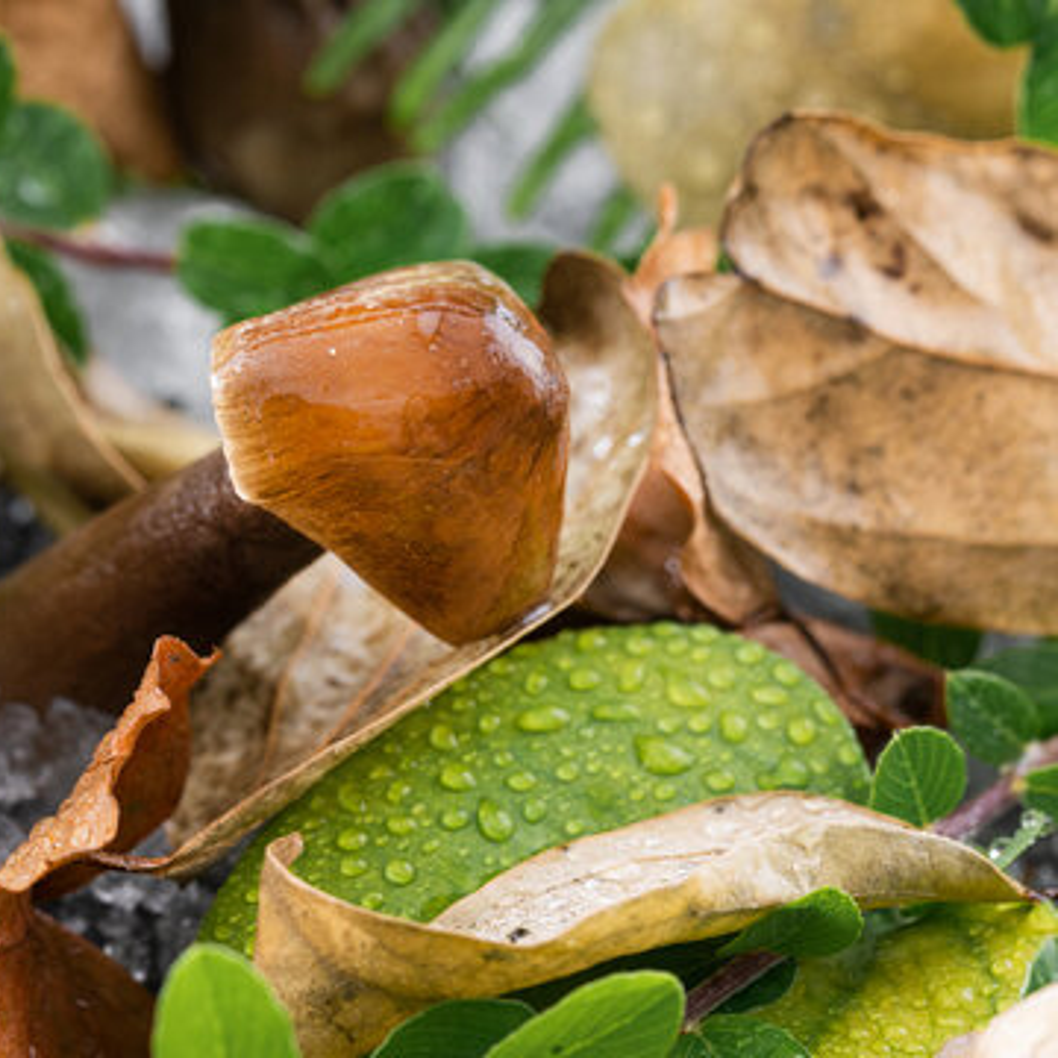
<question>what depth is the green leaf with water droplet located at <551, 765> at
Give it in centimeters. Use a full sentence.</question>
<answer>The distance between the lens and the green leaf with water droplet located at <551, 765> is 20.9 centimeters.</answer>
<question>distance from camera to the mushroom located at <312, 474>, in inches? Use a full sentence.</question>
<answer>Looking through the camera, the mushroom located at <312, 474> is about 7.6 inches away.</answer>
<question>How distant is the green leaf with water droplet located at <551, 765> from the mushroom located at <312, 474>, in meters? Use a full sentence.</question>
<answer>The straight-line distance between the mushroom located at <312, 474> and the green leaf with water droplet located at <551, 765> is 0.034 meters.</answer>
